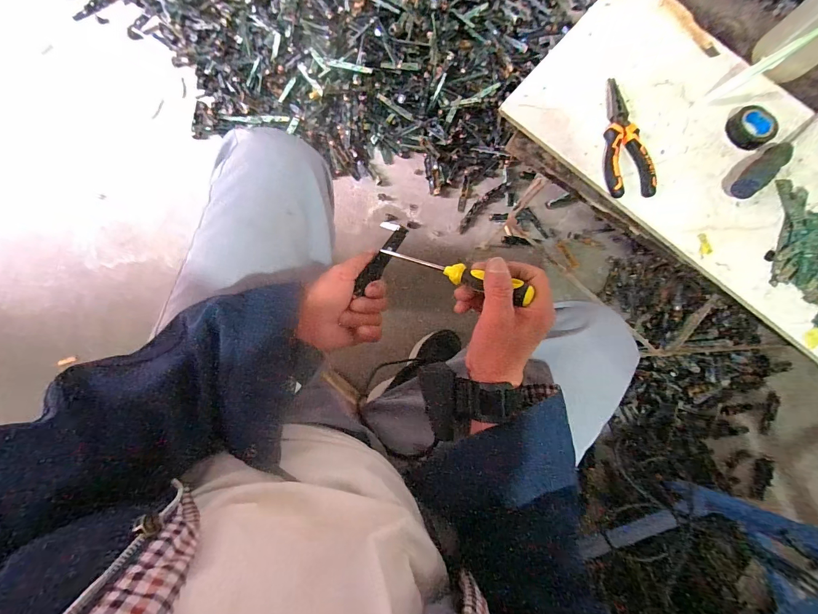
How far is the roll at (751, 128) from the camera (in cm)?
48.2
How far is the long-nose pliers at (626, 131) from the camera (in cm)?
45.9
